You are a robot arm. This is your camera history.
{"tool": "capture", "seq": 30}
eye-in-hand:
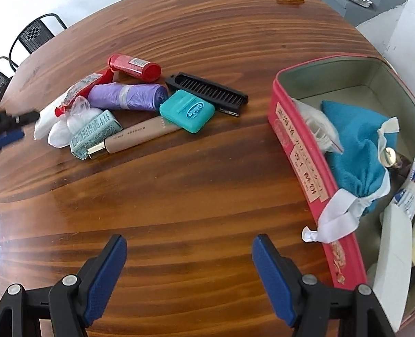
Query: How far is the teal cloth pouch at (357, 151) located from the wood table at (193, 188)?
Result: 0.158 m
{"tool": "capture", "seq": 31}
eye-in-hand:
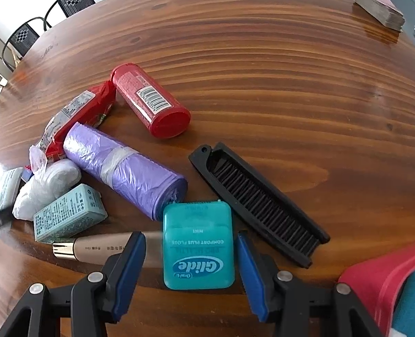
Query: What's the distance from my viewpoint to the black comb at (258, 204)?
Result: 0.119 m
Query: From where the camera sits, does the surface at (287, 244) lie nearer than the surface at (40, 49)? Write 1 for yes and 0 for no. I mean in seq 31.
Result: 1
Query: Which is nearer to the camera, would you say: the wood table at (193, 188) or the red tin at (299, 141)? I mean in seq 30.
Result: the red tin
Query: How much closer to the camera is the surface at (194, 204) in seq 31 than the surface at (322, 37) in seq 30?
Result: 0.150 m
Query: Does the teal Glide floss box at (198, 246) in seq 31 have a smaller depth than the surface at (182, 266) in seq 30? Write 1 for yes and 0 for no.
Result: 1
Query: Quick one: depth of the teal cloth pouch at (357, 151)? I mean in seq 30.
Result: 0.151 m
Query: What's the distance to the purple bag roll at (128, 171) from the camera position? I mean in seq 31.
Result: 0.121 m
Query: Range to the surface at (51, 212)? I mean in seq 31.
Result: 0.126 m
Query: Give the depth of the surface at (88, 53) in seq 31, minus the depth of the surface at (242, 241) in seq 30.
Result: 0.078 m
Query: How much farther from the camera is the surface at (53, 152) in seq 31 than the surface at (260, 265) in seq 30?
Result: 0.046 m
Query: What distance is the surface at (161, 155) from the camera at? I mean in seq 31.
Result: 0.158 m
